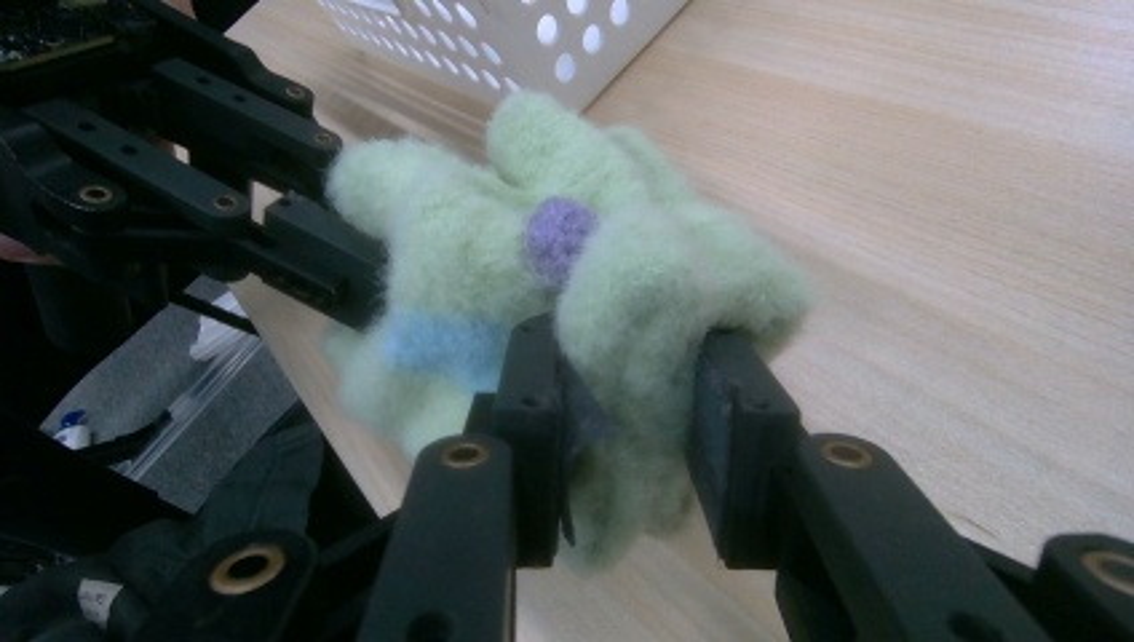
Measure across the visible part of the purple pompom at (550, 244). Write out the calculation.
Physical size ≈ 1.4 cm
Endpoints: (536, 272), (574, 201)
Size in the image = √((574 − 536)² + (272 − 201)²) = 81 px
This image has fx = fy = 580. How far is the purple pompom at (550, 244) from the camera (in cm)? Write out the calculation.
Distance = focal length × physical size ÷ size in the image = 580 × 1.4 ÷ 81 = 10.0 cm
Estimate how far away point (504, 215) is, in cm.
10.0
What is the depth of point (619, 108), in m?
0.216
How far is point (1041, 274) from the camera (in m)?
0.129
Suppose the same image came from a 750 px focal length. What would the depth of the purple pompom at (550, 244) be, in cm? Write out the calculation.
Distance = focal length × physical size ÷ size in the image = 750 × 1.4 ÷ 81 = 13.0 cm
